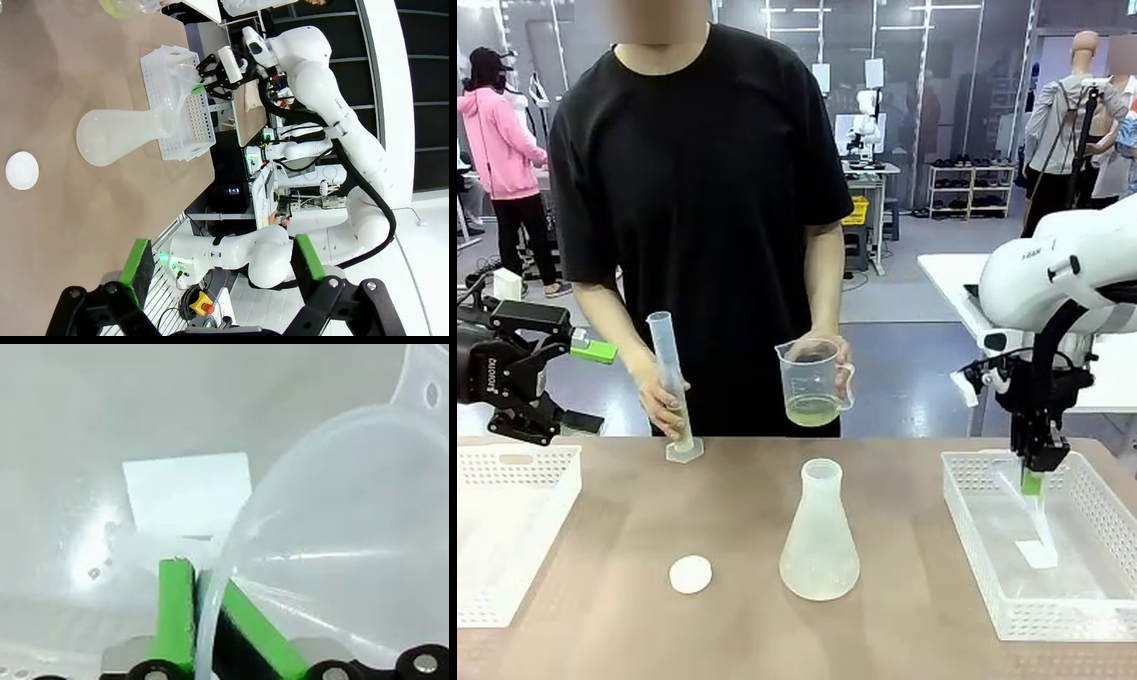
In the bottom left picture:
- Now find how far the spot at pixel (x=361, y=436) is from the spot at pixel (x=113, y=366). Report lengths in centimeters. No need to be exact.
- 10 centimeters.
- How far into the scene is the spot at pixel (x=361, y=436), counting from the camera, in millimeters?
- 179 millimeters.
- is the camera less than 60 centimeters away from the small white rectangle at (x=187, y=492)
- Yep.
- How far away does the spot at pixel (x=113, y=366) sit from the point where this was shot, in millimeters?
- 229 millimeters.
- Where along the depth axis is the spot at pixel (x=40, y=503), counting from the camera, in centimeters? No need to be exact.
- 26 centimeters.
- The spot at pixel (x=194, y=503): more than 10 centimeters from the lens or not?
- Yep.
